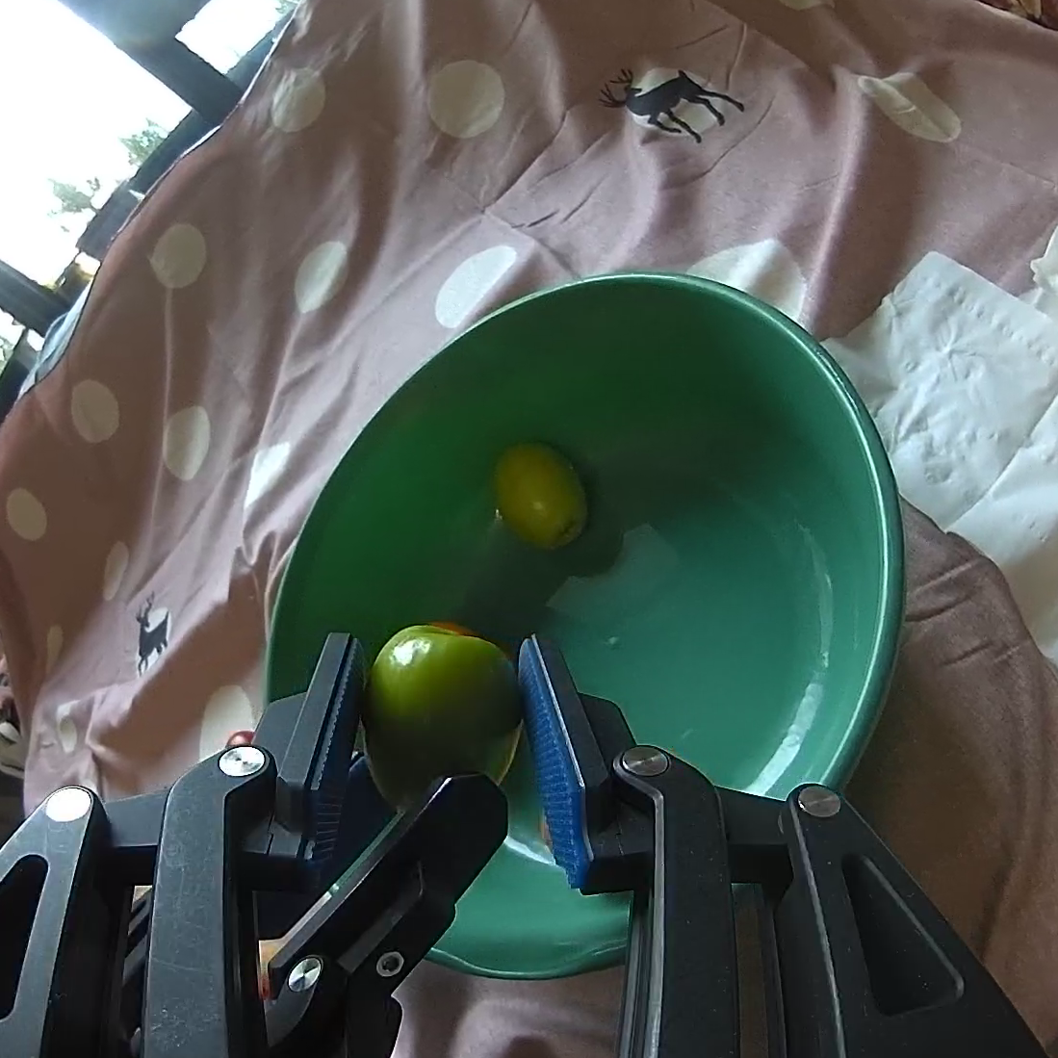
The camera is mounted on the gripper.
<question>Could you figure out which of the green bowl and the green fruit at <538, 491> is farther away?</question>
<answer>the green fruit</answer>
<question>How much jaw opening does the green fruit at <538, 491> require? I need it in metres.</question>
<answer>roughly 0.035 m</answer>
